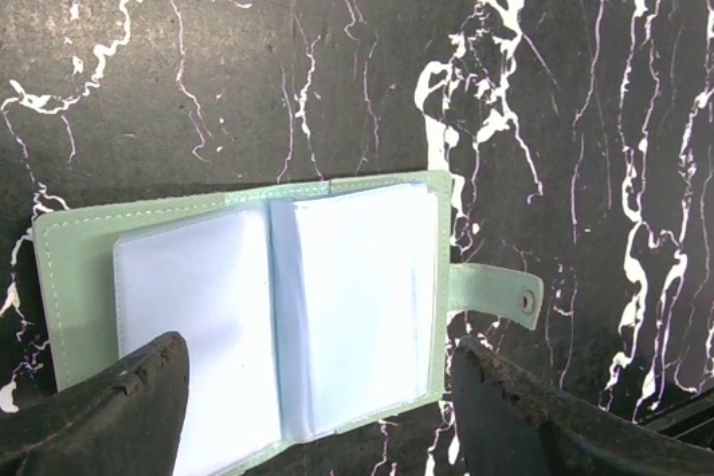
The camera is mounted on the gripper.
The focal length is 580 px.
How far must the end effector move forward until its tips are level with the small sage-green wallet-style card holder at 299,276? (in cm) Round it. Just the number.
5

